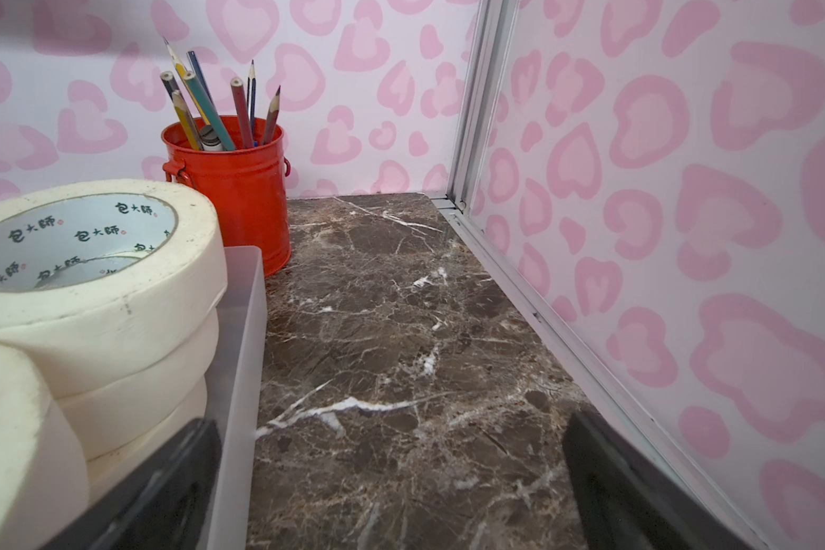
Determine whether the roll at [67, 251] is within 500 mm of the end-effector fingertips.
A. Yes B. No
A
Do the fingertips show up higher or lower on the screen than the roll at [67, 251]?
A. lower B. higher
A
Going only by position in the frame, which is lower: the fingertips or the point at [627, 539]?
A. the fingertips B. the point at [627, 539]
B
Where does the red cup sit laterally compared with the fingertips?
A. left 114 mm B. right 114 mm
A
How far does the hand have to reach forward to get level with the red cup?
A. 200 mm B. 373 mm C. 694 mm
A
